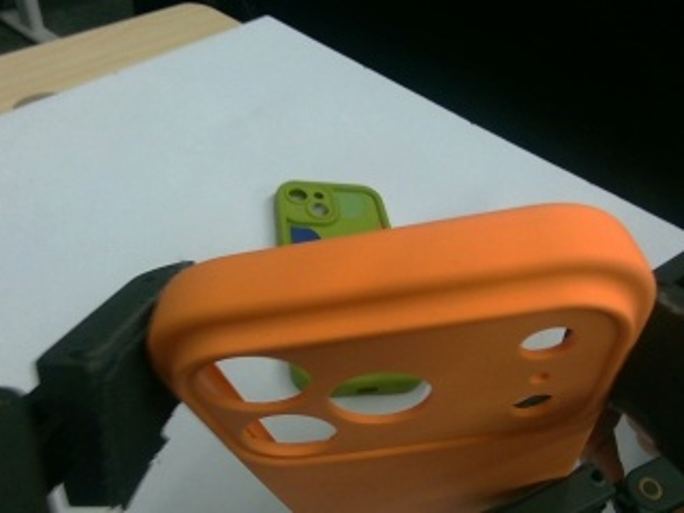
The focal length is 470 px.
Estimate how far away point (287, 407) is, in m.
0.08
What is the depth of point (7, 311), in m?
0.23
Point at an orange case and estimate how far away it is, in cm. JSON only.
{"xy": [424, 300], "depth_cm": 6.3}
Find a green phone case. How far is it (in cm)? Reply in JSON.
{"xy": [325, 210], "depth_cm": 31.0}
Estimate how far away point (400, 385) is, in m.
0.24
